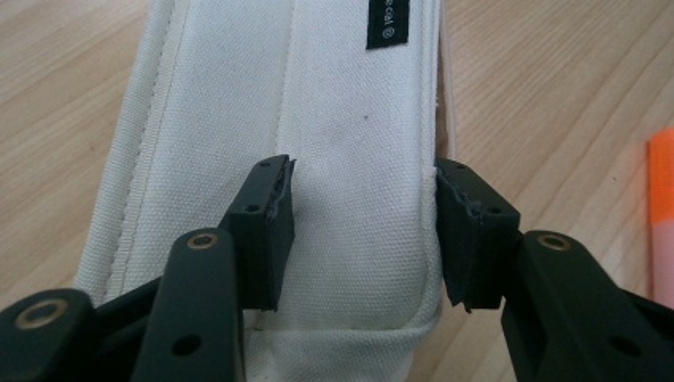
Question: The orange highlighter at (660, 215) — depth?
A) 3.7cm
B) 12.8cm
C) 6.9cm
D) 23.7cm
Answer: B

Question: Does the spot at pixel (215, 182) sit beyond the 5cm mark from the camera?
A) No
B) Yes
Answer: B

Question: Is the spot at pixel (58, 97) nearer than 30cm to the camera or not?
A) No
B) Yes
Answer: B

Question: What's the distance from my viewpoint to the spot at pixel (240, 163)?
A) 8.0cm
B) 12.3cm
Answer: B

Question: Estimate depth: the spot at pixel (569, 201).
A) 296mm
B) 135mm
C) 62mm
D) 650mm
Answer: B

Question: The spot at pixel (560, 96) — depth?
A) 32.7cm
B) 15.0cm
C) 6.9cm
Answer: B

